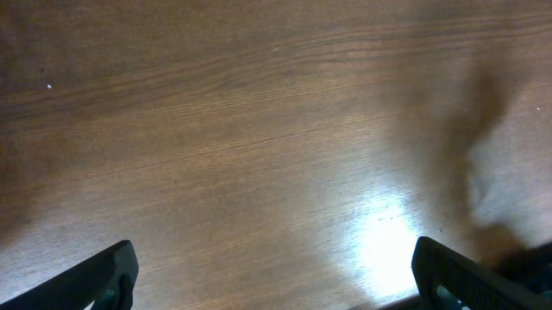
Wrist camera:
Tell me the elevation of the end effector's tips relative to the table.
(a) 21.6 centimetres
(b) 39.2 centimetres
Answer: (a) 21.6 centimetres
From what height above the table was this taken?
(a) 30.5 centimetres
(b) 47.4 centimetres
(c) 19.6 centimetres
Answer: (a) 30.5 centimetres
